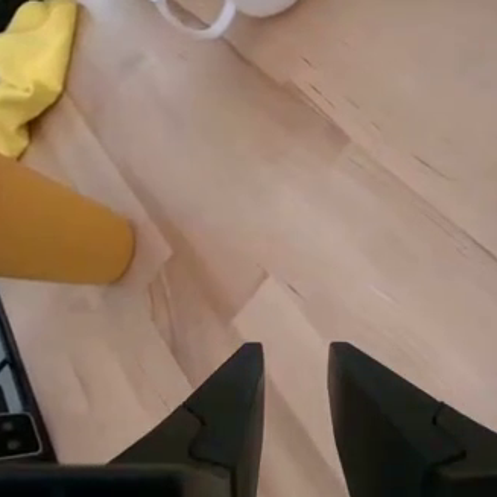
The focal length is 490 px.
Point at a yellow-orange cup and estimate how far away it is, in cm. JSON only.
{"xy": [23, 225], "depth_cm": 30.8}
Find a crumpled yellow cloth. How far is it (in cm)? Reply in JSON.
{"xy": [15, 69], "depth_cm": 52.7}
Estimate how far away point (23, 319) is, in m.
0.474
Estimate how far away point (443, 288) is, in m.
0.244
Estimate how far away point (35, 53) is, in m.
0.523
